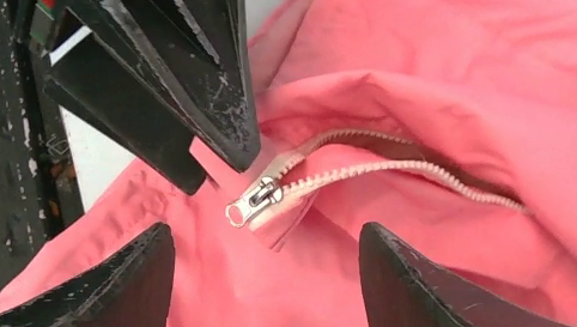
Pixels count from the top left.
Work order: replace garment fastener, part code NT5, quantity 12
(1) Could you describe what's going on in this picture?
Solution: A black gripper is reaching in from the upper left and holding a bit of coral-pink fabric. Next to it is a zipper with pale teeth and a silver metal slider, and the fabric lies in loose folds. Two dark, rounded finger tips show along the bottom edge.
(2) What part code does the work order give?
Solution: NT5
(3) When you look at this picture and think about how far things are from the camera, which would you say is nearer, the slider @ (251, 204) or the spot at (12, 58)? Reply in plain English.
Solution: Comparing the slider @ (251, 204) with the spot at (12, 58), the nearer to the camera is the slider @ (251, 204).
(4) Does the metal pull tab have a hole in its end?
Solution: Yes, it does.
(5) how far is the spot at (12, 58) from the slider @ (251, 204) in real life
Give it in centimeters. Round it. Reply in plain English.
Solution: distance from the slider @ (251, 204) to the spot at (12, 58) is roughly 21 cm
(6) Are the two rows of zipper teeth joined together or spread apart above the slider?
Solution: They are spread apart, leaving the zipper open.
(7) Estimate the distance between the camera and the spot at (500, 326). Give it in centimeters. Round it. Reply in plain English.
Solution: The depth of the spot at (500, 326) is 7 cm.
